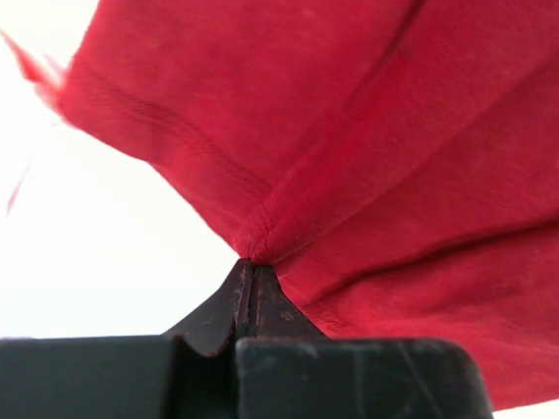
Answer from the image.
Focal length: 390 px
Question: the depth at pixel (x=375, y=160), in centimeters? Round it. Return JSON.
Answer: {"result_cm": 12}

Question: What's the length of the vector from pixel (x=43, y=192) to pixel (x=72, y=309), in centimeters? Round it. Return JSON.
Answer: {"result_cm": 10}

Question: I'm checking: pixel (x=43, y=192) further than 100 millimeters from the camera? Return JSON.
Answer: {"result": true}

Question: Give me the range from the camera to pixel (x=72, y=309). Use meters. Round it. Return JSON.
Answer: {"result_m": 0.26}

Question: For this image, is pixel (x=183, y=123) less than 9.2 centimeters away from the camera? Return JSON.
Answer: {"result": false}

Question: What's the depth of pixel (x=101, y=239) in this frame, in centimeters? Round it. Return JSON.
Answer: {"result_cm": 21}

